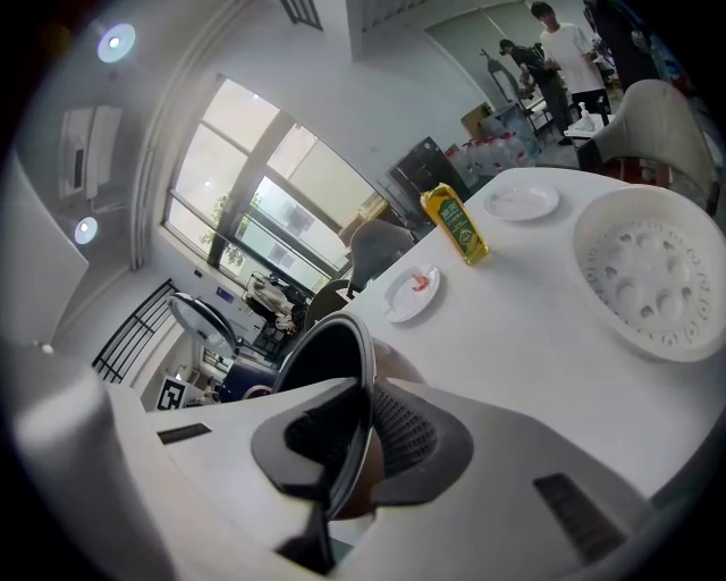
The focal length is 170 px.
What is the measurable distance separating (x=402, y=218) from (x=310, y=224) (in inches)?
73.79

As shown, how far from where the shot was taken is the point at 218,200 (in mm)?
2763

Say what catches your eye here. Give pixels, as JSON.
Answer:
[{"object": "white perforated steamer tray", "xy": [656, 278]}, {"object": "white plate", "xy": [518, 202]}]

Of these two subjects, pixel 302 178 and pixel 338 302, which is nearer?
pixel 338 302

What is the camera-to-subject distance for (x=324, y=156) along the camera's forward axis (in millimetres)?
2543

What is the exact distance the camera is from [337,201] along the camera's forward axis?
3066 mm

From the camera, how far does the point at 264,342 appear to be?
4.73 m

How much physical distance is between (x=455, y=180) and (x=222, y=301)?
585.3 cm

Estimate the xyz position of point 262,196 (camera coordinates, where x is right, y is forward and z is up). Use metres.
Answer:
(-2.114, 2.891, 1.998)

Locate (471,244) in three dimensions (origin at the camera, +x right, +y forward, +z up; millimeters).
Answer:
(169, 249, 83)

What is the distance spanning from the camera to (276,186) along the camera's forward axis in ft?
9.18

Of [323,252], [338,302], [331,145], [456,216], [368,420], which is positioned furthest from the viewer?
[323,252]

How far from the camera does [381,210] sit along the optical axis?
257.0cm

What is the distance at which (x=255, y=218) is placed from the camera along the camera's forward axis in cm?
314.3

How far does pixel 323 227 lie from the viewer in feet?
11.06

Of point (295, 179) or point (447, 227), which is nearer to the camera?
point (447, 227)

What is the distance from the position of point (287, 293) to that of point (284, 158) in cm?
278.6

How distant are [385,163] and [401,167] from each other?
1.00 m
